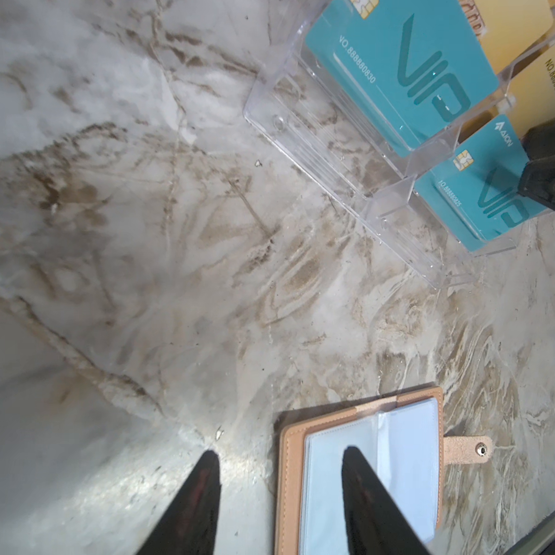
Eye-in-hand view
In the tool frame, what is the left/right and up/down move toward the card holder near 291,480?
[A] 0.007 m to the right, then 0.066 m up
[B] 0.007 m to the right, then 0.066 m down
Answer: [B] 0.007 m to the right, then 0.066 m down
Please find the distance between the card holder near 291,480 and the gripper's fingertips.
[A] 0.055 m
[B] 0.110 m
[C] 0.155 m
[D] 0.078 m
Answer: [D] 0.078 m
